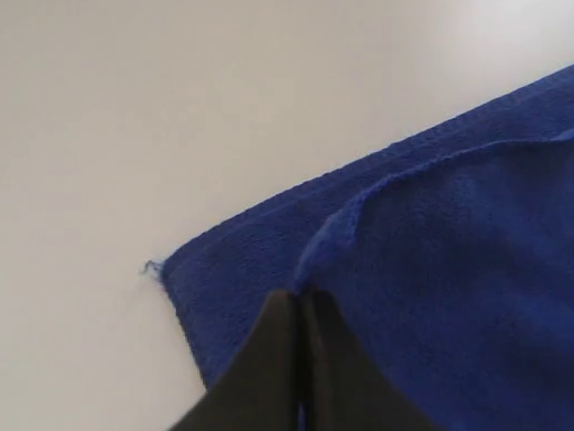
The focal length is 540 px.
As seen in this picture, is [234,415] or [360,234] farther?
[360,234]

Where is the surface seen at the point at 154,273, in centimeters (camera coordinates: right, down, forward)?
(-5.3, 2.3, 22.1)

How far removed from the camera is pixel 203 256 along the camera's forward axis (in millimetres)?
217

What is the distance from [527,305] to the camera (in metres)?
0.206

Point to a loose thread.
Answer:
(151, 268)

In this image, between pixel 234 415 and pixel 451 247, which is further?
pixel 451 247

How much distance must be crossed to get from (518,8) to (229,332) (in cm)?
20.5

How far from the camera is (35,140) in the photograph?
247 millimetres

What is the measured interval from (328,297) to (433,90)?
16.1 cm

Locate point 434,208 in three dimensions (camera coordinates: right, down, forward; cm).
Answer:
(6.0, -0.3, 22.2)

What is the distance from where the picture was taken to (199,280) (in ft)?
0.703

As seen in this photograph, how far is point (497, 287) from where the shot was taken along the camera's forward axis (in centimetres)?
21.1

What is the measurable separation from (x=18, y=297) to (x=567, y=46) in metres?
0.266

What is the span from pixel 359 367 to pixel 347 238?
0.434 feet

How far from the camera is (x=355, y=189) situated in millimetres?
226

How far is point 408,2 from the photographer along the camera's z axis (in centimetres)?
26.5

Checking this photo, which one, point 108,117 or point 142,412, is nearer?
point 142,412

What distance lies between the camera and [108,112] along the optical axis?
0.250 meters
